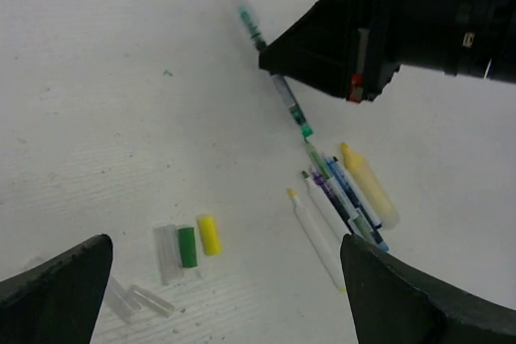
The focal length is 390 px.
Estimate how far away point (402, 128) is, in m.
0.44
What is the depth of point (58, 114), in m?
0.27
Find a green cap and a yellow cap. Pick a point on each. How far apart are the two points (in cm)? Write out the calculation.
Green cap: at (187, 246), depth ≈ 29.8 cm
Yellow cap: at (210, 234), depth ≈ 30.9 cm
Difference in the image plane ≈ 1.8 cm
Depth difference = 30.9 − 29.8 = 1.1 cm
Total distance = √(difference in the image plane² + depth difference²) = √(1.8² + 1.1²) = 2.1 cm
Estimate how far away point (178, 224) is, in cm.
30.2
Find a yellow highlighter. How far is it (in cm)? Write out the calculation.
Position in the image: (368, 183)
Edge pixels: (342, 142), (396, 223)
Apparent size = √((396 − 342)² + (223 − 142)²) = 97 px
True size ≈ 10.3 cm
Distance from the camera = focal length × true size ÷ apparent size = 390 × 10.3 ÷ 97 = 41.4 cm
